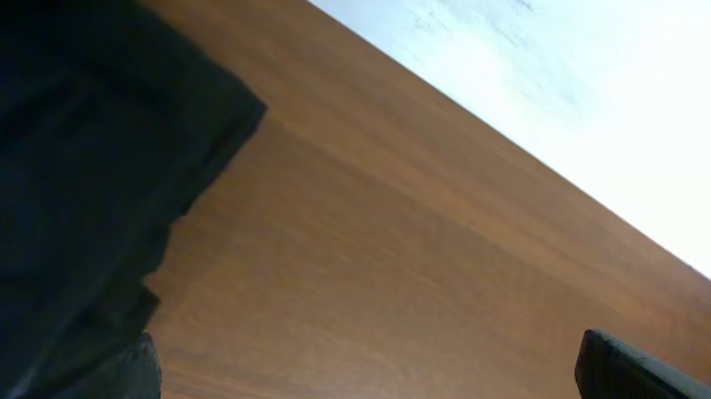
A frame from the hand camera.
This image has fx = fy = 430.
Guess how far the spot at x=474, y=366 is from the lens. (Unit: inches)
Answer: 20 inches
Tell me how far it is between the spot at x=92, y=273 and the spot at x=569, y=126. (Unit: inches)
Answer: 20 inches
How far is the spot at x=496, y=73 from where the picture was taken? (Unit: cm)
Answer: 49 centimetres
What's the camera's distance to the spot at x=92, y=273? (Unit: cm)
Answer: 28 centimetres
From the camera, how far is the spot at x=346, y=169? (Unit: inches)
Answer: 19 inches
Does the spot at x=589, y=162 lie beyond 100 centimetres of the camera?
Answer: nope
